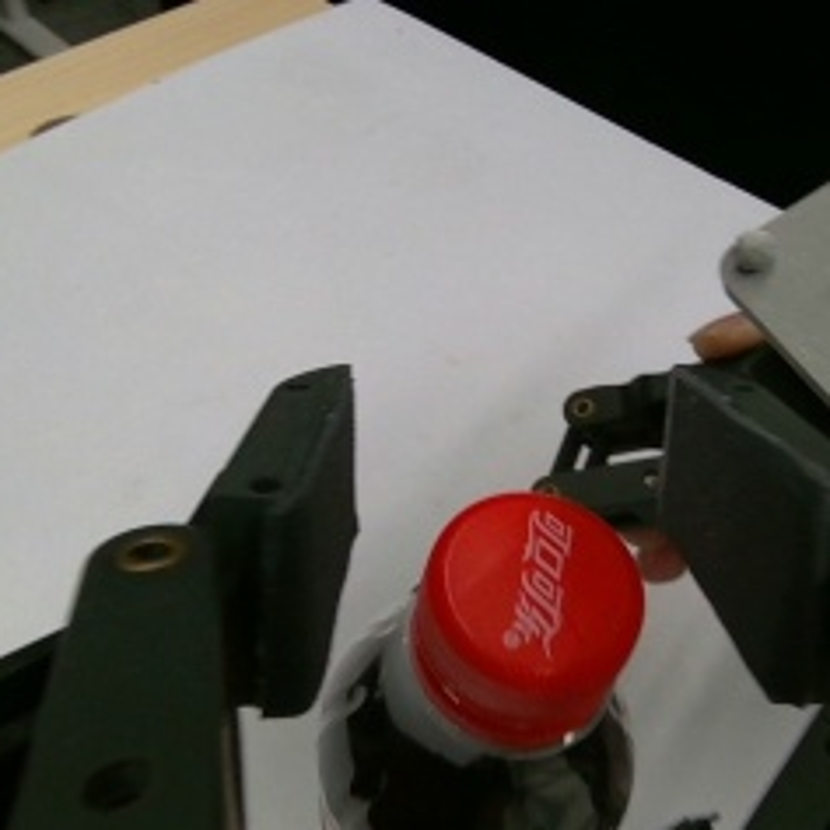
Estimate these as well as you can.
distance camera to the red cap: 10.4 centimetres
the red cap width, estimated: 2.9 centimetres
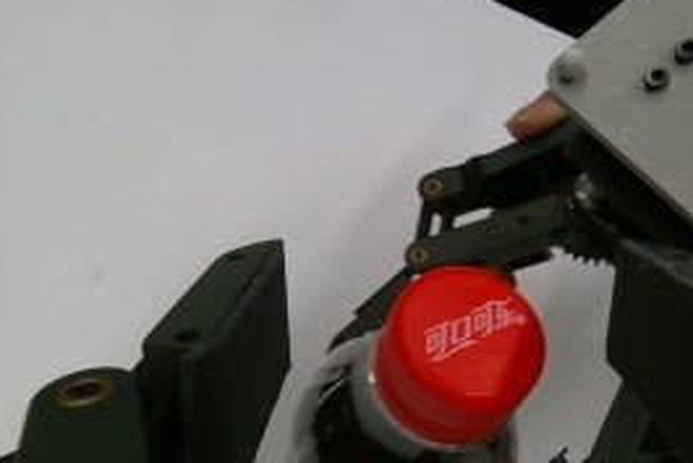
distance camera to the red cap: 10.8 centimetres
